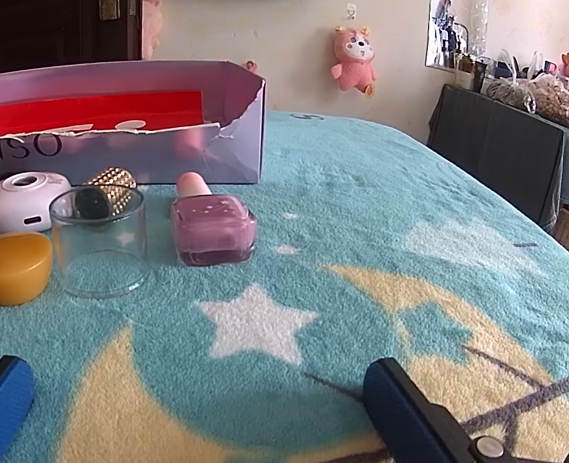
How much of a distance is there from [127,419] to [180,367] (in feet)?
0.080

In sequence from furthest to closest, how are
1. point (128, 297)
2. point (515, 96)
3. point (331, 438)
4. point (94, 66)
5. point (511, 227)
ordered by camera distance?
point (515, 96), point (94, 66), point (511, 227), point (128, 297), point (331, 438)

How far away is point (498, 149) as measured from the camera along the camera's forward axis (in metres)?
1.124

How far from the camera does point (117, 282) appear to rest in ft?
0.475

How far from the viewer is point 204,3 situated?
115.8cm

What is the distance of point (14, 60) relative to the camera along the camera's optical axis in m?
0.937

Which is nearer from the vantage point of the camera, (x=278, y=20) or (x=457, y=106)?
(x=278, y=20)

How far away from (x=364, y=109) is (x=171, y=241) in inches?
54.16

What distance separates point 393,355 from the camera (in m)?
0.129

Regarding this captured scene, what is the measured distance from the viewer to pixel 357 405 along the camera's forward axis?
0.108 metres

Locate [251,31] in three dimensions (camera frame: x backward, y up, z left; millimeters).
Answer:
(-1232, 680, 84)

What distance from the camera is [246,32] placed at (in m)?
1.230

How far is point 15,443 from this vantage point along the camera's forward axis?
0.245 feet

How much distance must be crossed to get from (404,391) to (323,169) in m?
0.233

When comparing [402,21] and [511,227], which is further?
[402,21]

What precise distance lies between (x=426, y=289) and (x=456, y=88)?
143.4 centimetres

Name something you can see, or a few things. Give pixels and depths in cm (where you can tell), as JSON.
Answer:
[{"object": "low purple cardboard box", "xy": [243, 136], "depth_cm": 23.6}, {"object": "pink bottle", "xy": [213, 229], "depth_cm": 16.4}, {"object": "gold studded tube", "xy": [111, 179], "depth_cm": 18.7}, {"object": "clear glass cup", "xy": [100, 246]}]

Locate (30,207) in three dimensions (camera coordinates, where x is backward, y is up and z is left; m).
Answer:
(-0.161, 0.013, 0.120)
